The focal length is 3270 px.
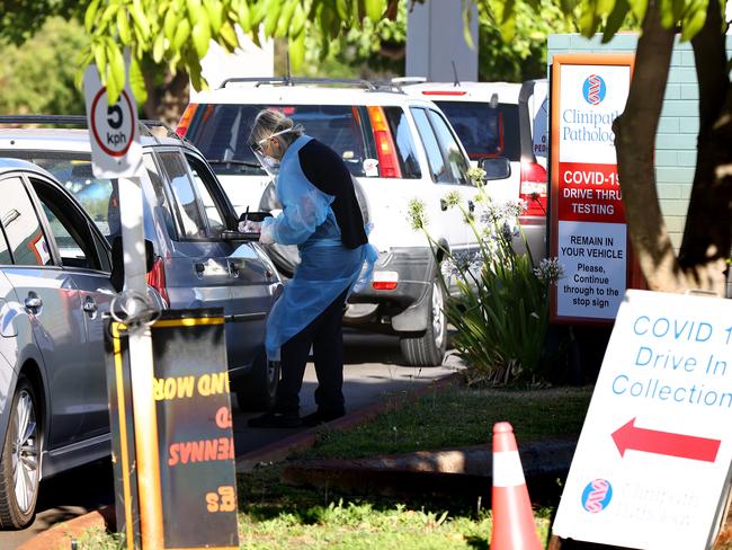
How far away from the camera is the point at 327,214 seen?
1933cm

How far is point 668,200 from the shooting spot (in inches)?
808

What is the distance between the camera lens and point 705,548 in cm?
1134

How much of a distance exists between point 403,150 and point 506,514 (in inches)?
547

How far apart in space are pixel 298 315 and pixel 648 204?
854 cm

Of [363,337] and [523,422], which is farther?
[363,337]

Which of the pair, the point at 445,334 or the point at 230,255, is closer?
the point at 230,255

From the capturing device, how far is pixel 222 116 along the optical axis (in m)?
25.5

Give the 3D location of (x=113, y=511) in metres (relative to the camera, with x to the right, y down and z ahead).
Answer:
(-1.09, 1.02, 14.07)

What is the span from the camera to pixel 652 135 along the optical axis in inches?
430

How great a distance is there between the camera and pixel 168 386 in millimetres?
12109

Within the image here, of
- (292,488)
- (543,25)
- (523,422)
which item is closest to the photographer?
(292,488)

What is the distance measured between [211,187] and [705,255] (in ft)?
29.2

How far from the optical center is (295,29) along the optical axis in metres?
8.73

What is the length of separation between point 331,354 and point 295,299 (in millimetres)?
583

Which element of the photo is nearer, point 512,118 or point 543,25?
point 512,118

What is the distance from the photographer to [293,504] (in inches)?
564

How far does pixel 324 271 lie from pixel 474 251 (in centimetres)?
760

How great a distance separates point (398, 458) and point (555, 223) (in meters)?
6.98

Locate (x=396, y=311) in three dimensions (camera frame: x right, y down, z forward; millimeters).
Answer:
(237, 280, 25000)

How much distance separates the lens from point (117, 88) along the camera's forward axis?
887 cm

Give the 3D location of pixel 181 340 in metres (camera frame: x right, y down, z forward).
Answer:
(-0.68, 0.24, 12.11)

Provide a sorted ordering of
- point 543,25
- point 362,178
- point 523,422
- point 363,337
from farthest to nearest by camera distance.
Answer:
point 543,25
point 363,337
point 362,178
point 523,422
